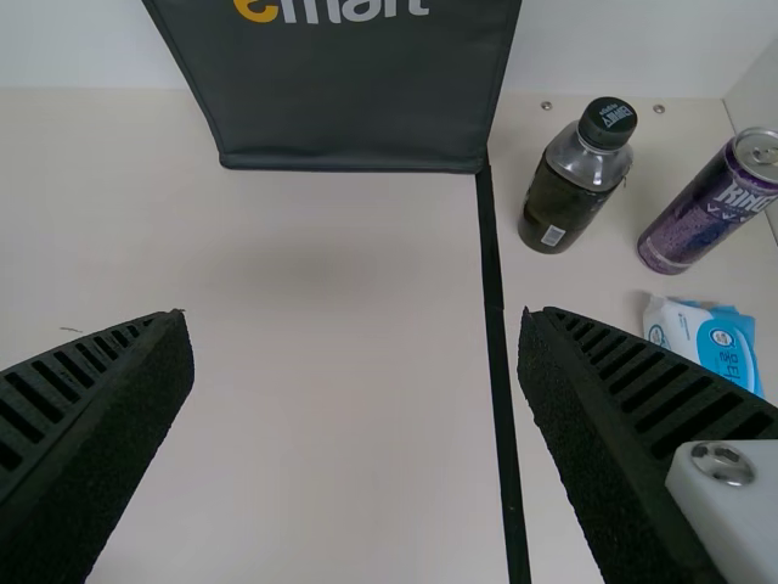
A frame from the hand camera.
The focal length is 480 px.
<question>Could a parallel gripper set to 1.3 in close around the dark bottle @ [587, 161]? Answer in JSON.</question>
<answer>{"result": false}</answer>
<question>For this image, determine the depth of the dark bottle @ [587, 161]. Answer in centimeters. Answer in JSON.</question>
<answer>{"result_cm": 38.8}</answer>
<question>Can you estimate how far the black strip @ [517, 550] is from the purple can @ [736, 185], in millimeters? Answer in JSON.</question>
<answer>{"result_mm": 339}</answer>
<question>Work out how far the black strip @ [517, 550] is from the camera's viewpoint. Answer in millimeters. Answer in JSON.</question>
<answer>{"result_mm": 384}</answer>
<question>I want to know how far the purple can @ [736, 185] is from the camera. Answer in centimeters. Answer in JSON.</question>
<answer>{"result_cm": 37.1}</answer>
